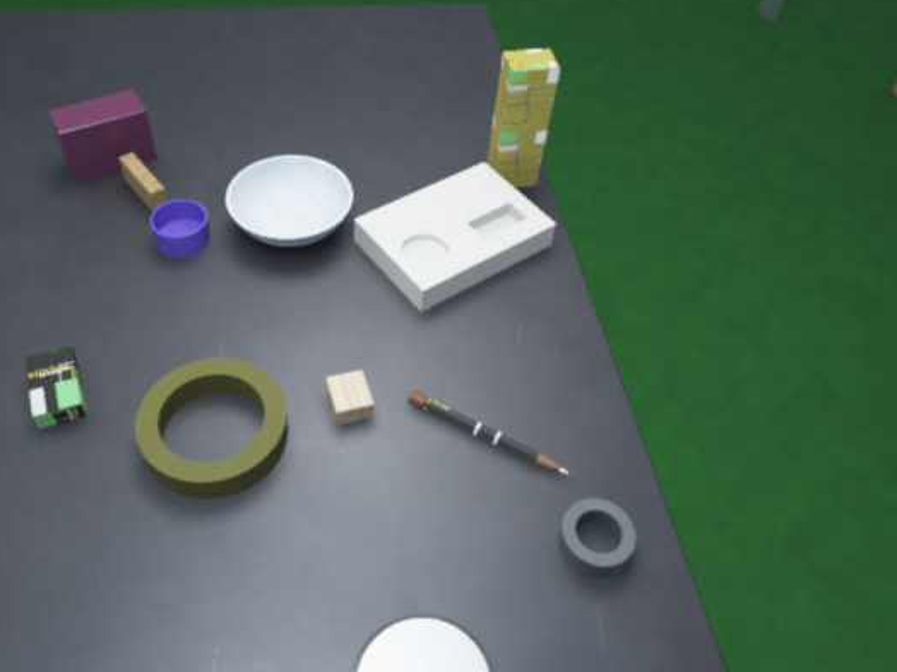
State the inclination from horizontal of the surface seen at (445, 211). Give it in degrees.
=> 0
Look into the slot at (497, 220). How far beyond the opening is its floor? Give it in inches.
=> 0.6
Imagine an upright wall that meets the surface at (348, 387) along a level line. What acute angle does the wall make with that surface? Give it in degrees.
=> 90
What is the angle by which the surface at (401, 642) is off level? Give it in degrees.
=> 0
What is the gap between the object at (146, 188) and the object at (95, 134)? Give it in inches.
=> 0.5
